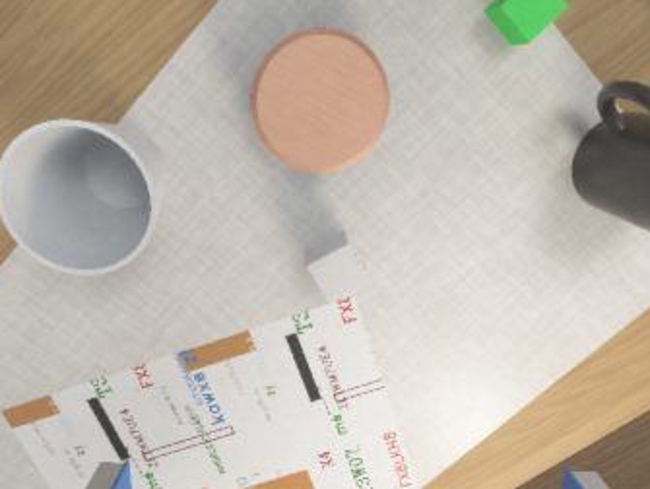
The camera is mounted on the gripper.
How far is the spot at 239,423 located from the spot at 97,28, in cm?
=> roughly 30.8 centimetres
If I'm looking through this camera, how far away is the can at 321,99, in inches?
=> roughly 13.2 inches
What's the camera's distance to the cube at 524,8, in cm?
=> roughly 33.8 centimetres
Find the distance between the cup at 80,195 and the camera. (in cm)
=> roughly 35.6 centimetres
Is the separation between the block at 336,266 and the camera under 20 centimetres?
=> no
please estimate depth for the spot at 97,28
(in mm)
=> roughly 346 millimetres
